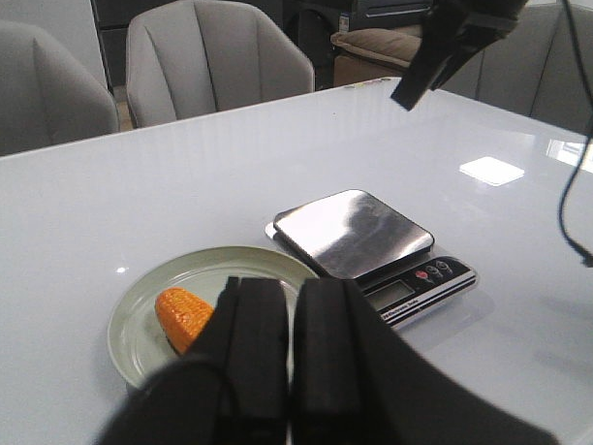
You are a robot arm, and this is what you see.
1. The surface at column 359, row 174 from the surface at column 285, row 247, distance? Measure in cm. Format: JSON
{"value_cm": 24.7}
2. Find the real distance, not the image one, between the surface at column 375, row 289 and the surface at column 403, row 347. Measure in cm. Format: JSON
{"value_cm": 38.6}
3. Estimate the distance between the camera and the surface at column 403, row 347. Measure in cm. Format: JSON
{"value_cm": 8.5}
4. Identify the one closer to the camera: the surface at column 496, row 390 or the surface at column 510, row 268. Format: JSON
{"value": "surface at column 496, row 390"}
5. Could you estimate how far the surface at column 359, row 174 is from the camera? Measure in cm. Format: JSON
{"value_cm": 72.0}
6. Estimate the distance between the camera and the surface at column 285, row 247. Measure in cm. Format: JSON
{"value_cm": 52.4}
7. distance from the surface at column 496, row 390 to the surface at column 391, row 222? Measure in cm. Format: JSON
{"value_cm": 20.3}
